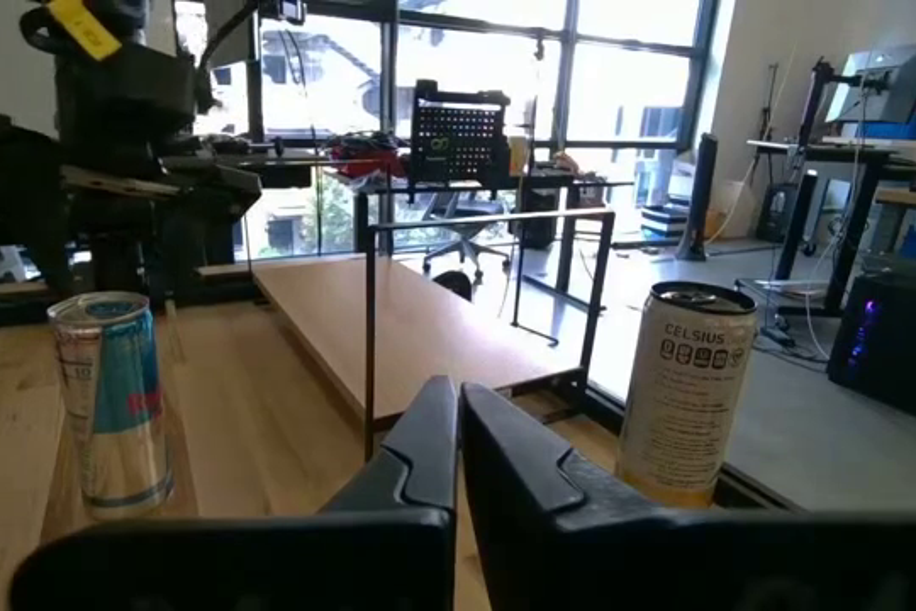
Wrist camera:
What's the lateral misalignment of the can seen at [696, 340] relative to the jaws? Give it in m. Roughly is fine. 0.13 m to the right.
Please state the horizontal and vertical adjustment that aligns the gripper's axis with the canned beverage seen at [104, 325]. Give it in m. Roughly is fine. 0.18 m to the left, 0.05 m down.
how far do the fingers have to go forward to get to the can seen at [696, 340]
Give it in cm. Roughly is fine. 16 cm.
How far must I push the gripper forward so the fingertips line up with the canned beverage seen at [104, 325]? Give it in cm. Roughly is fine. 17 cm.
